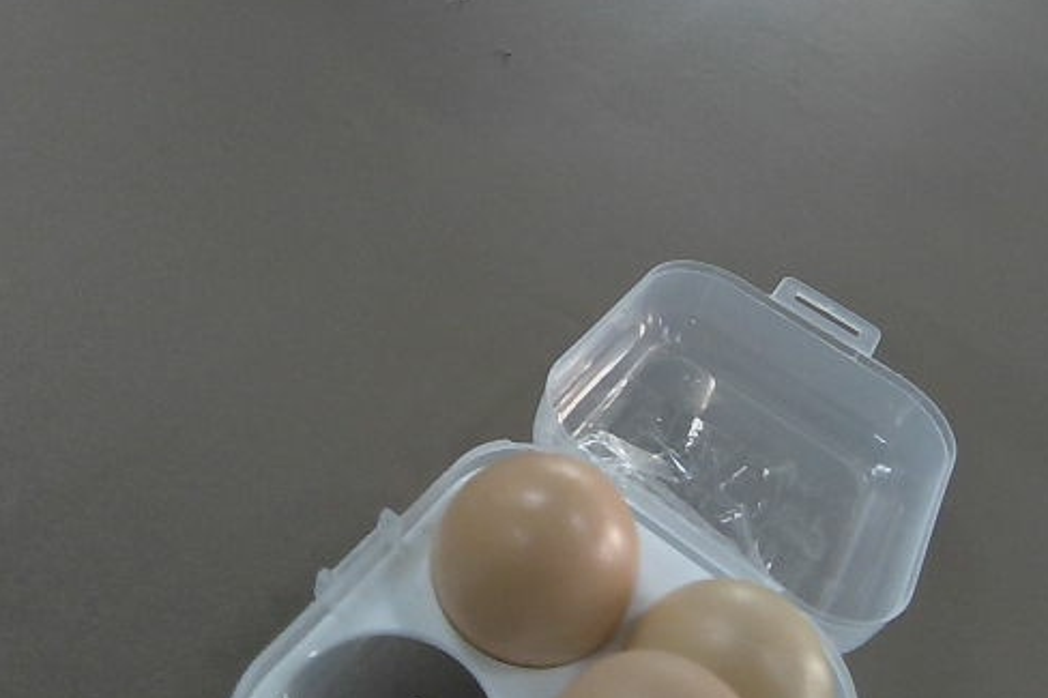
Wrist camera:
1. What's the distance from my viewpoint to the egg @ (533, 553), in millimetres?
186mm
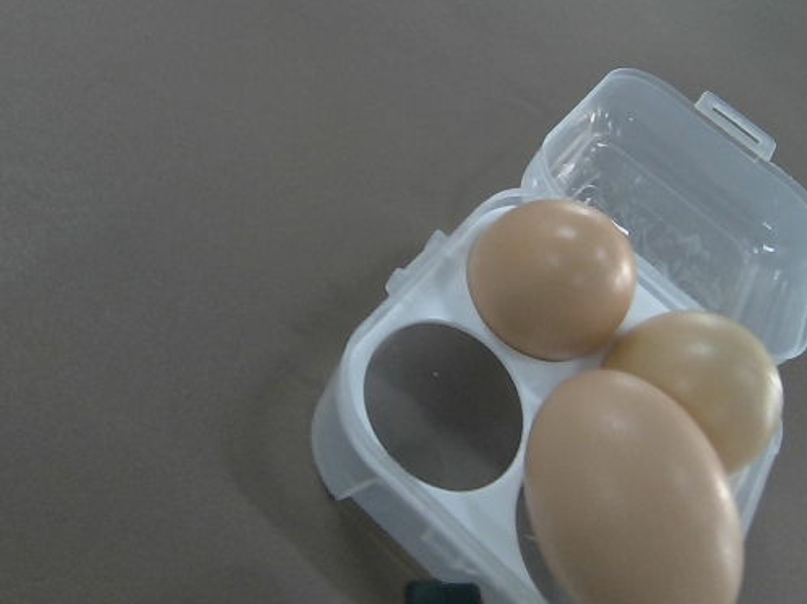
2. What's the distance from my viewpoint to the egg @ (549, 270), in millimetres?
184mm
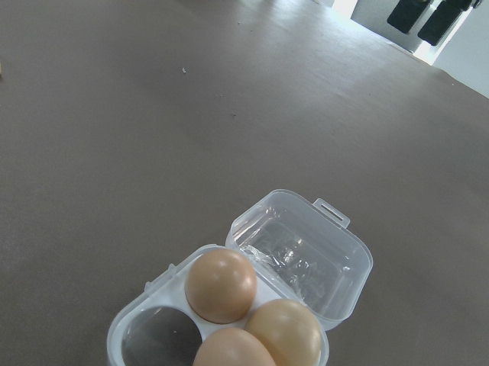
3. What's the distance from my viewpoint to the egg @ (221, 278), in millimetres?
194mm
